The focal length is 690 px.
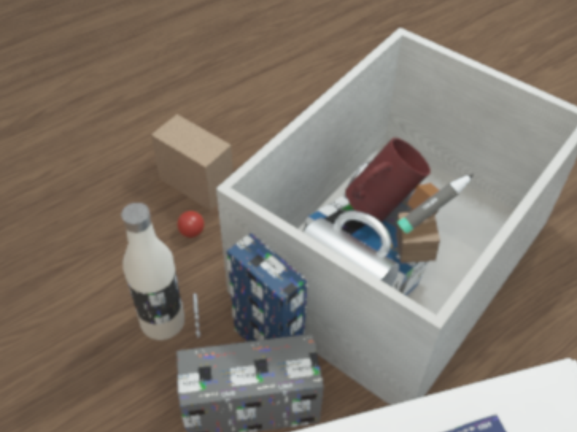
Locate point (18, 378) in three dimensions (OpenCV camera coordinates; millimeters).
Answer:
(-347, 210, 894)

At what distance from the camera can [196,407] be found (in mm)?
773

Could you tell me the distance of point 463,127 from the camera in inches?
40.88

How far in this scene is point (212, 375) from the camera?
78.7cm

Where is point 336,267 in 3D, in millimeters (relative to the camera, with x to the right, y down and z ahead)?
(52, 56, 749)

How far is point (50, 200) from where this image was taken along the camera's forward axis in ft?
3.555

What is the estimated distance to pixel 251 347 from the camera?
810 mm

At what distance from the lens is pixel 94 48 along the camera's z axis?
132.6 cm

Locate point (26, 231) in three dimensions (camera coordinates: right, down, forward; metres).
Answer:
(-0.395, 0.023, 1.046)

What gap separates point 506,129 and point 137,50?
2.342ft

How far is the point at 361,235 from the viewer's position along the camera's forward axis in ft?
3.063

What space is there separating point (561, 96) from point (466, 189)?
31.3cm

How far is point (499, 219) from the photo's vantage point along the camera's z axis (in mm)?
1064

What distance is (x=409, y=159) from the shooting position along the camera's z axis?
94.8cm

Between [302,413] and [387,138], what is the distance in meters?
0.516
